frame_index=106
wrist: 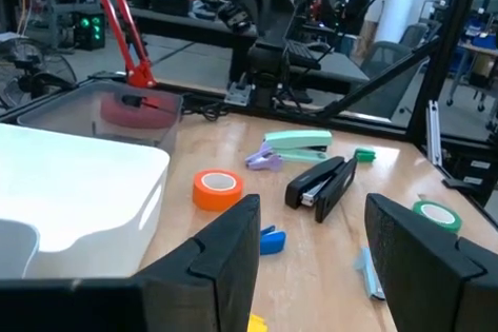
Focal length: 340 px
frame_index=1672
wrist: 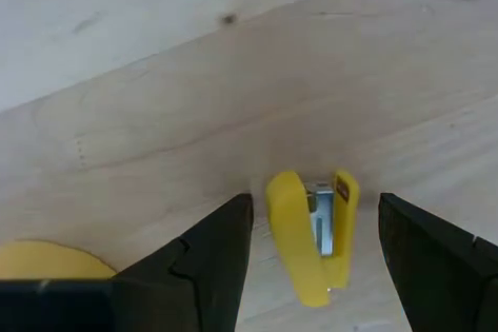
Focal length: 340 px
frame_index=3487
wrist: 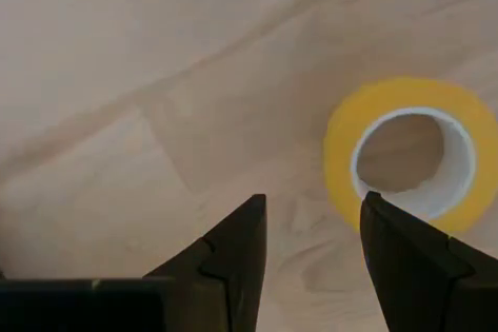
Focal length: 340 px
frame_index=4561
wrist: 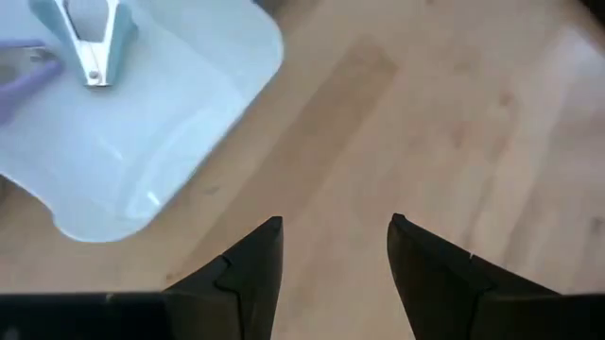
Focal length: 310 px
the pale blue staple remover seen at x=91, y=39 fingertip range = 21.1 cm
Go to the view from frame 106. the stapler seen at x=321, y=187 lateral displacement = 4.6 cm to the right
